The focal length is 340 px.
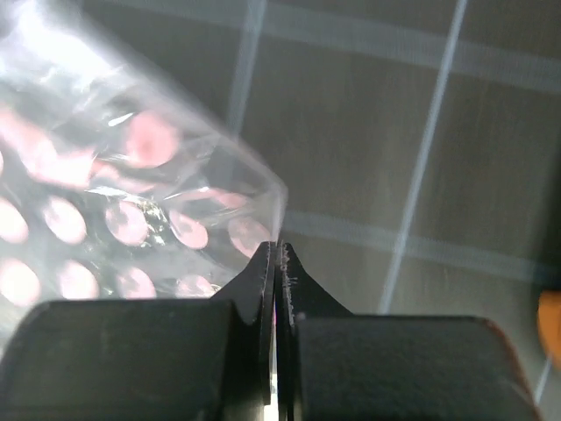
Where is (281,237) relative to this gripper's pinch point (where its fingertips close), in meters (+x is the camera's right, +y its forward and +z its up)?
(0.003, 0.053, 0.002)

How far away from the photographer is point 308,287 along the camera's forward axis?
0.09 metres

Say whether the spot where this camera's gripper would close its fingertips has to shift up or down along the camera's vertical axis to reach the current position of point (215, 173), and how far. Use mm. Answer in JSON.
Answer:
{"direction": "up", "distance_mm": 39}

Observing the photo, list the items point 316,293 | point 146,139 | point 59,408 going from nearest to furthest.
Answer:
point 59,408
point 316,293
point 146,139

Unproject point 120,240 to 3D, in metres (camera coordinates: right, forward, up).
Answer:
(-0.093, 0.197, -0.018)

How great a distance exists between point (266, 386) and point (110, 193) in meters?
0.16

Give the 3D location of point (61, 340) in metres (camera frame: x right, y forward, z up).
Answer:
(-0.020, 0.031, -0.012)

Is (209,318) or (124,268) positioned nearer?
(209,318)

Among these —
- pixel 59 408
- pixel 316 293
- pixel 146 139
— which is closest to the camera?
pixel 59 408

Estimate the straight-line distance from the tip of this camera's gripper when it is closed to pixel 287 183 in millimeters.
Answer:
60

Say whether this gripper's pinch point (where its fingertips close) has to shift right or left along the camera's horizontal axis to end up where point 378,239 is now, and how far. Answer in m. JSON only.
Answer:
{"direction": "right", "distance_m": 0.059}

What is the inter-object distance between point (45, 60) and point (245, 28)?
0.365ft

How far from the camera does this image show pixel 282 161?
19.8 cm

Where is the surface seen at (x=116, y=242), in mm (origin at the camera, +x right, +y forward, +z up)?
(-96, 198, -19)

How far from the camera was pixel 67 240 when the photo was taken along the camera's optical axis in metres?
0.20

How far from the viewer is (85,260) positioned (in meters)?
0.20

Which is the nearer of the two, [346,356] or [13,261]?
[346,356]

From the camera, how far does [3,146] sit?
0.618 feet

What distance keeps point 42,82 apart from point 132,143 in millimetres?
59

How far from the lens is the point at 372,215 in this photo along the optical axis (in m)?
0.20

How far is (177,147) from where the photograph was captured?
19.1 cm

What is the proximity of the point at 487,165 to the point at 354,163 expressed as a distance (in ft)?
0.25

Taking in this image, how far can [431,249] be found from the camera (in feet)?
0.66

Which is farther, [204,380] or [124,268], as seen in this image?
[124,268]

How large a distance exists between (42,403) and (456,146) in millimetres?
210

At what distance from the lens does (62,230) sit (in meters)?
0.20

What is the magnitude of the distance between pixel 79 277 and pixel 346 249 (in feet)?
0.52
